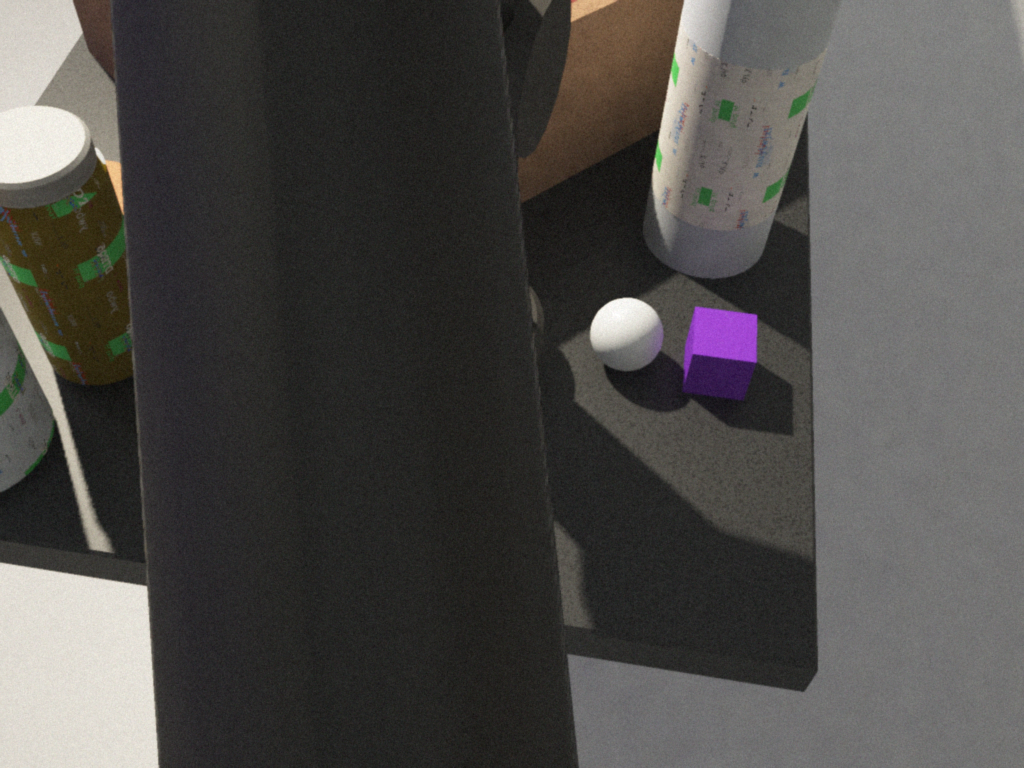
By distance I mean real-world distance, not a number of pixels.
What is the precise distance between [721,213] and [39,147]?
35.2 cm

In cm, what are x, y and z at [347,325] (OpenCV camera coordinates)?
(-1.8, -0.6, 12.0)

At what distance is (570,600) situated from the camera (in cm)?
52.2

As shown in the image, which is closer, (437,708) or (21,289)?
(437,708)

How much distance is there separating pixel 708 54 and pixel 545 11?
0.503 ft

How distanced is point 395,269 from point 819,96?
191.6cm

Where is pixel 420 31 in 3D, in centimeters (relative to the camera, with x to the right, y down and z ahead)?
(-1.1, -4.2, 12.9)

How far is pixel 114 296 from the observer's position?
54.2 centimetres

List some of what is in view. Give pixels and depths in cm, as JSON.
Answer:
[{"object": "ball", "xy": [626, 334], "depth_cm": 57.9}, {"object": "jar", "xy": [65, 243], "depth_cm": 50.2}]

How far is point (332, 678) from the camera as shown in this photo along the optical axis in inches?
4.56

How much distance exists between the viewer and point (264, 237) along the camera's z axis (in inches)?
4.76

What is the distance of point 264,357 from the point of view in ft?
0.393

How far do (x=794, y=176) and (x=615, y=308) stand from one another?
0.204 metres

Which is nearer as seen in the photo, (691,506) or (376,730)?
(376,730)

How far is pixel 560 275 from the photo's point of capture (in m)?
0.651

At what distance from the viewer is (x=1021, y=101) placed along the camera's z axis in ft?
6.252

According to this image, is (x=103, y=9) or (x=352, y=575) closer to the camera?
(x=352, y=575)

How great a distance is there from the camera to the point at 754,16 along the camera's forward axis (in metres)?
0.513
